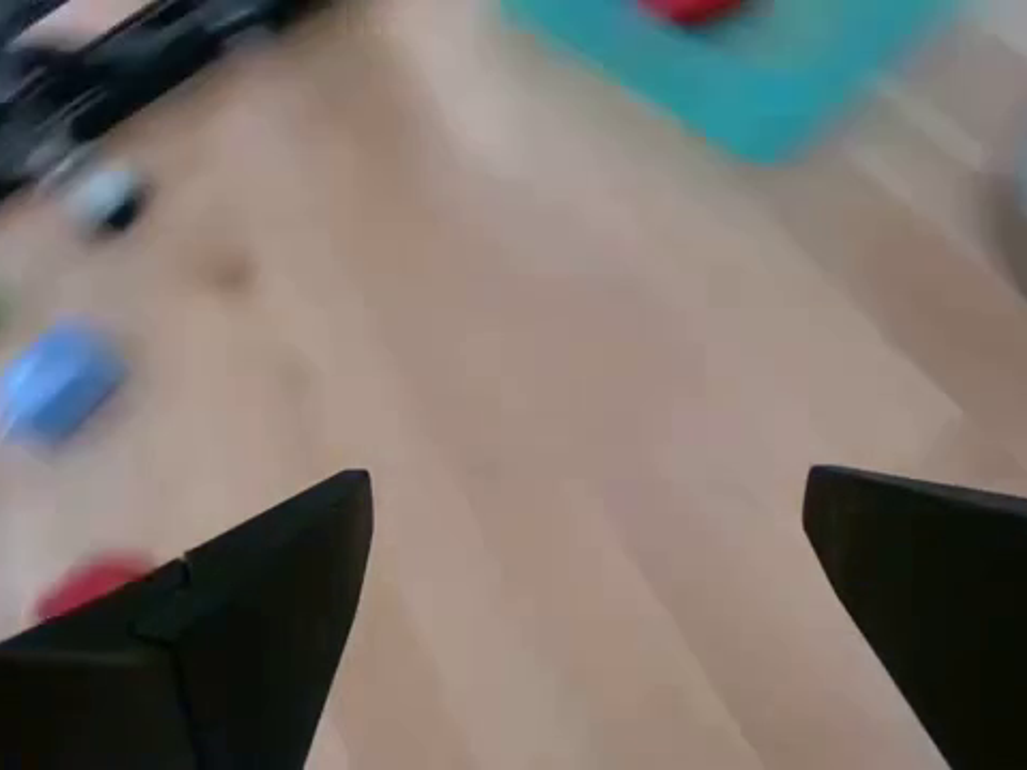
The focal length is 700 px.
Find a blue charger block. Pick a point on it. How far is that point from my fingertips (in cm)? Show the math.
Where the fingertips would meet: pixel (599, 501), depth ~ 10.9 cm
Blue charger block: pixel (67, 373), depth ~ 37.8 cm
Forward = object depth - fingertip depth = 37.8 - 10.9 = 26.9 cm
Right of the fingertips ~ -26.5 cm
Down from the fingertips ~ -2.4 cm
Distance = sqrt(forward**2 + right**2 + down**2) = sqrt(26.9**2 + (-26.5)**2 + (-2.4)**2) = 37.8 cm
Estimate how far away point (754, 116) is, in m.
0.31
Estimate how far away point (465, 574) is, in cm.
30.1
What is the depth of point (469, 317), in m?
0.35
